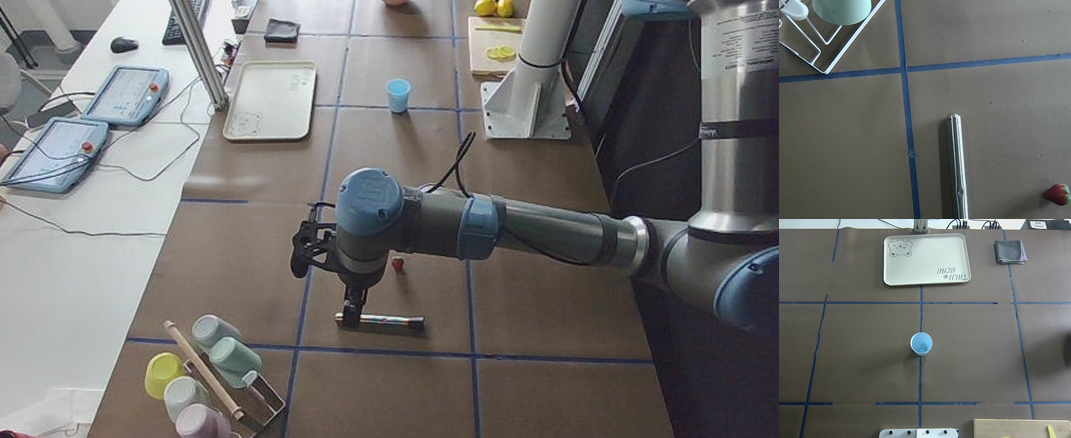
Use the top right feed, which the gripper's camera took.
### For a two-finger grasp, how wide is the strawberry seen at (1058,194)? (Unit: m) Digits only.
0.032

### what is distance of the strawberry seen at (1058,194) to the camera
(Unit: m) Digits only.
0.404

